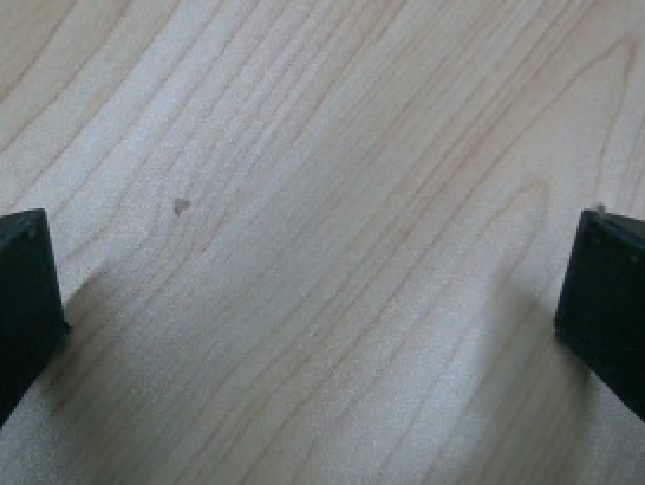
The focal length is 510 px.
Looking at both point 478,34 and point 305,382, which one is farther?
point 478,34

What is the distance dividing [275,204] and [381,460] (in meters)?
0.059

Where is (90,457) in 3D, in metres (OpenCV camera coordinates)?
(-0.046, 0.043, 0.097)

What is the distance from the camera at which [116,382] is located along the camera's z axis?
4.03 inches

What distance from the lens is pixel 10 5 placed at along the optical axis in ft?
0.441

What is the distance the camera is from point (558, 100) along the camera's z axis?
0.138 metres

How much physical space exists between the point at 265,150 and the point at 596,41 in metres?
0.096

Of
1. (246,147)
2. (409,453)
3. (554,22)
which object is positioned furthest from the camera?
(554,22)

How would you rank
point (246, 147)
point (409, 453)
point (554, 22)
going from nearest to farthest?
point (409, 453) < point (246, 147) < point (554, 22)

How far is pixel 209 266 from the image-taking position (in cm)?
11.3

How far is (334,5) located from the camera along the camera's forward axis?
143 millimetres

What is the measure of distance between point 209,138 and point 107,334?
0.052 metres

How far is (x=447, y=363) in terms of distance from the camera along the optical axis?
111 mm

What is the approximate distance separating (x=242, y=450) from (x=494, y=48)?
0.393ft

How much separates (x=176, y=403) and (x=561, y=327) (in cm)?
8.1

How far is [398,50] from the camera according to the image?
5.49 inches

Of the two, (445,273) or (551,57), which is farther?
(551,57)

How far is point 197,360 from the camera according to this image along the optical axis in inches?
4.16

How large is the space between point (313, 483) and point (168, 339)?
41 mm

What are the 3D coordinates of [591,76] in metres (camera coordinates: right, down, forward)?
(0.070, -0.044, 0.142)

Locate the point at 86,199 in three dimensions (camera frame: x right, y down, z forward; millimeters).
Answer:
(-56, -10, 116)

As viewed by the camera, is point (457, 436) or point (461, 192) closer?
point (457, 436)

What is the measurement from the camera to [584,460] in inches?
4.20
